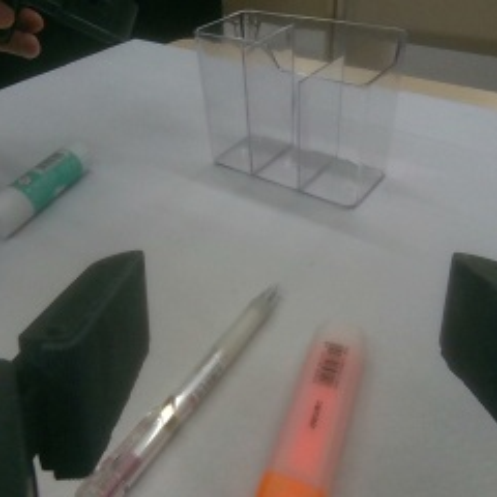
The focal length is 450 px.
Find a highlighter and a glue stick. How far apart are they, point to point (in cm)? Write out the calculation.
Highlighter: at (299, 475), depth ~ 16.4 cm
Glue stick: at (21, 201), depth ~ 30.5 cm
Difference in the image plane ~ 20.9 cm
Depth difference = 30.5 - 16.4 = 14.1 cm
Distance = sqrt(difference in the image plane**2 + depth difference**2) = sqrt(20.9**2 + 14.1**2) = 25.2 cm
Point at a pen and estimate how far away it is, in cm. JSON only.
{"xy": [117, 475], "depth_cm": 18.1}
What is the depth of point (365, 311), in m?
0.241
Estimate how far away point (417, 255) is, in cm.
27.2
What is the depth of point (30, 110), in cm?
46.6
